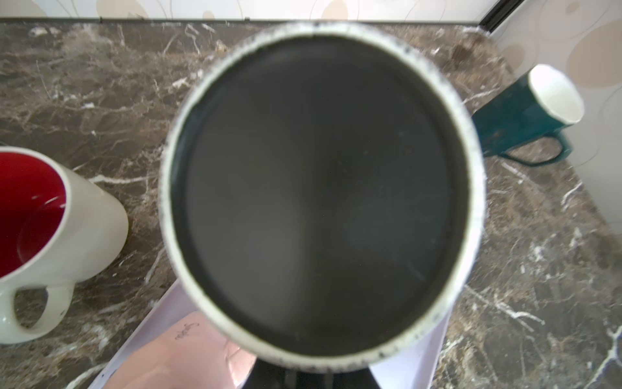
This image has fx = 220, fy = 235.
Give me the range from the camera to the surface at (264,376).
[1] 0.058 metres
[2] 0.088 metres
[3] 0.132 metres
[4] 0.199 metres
[1] 0.058 metres
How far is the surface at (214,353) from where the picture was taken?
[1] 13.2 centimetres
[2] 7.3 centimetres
[1] 13.2 centimetres
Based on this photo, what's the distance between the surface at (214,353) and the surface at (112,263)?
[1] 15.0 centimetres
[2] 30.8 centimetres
[1] 15.0 centimetres
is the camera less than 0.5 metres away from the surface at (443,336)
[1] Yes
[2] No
[1] Yes
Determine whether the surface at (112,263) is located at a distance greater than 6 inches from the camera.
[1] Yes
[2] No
[1] Yes
